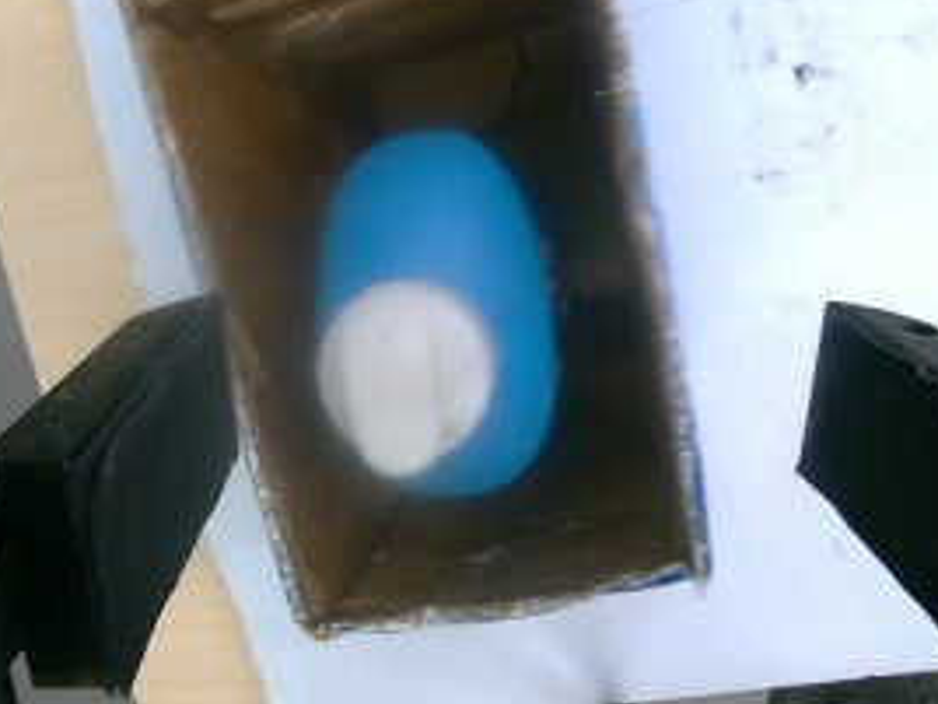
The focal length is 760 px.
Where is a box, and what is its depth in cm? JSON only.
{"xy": [372, 1], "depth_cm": 21.3}
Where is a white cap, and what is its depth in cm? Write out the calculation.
Pixel: (407, 362)
Opposite edges: (351, 302), (464, 440)
Apparent span = sqrt((464 - 351)^2 + (440 - 302)^2) = 178 px
True span: about 3.3 cm
Depth = focal length * true span / apparent span = 760 * 3.3 / 178 = 14.1 cm
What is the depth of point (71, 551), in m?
0.065
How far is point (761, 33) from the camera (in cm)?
29.7
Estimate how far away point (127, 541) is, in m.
0.072
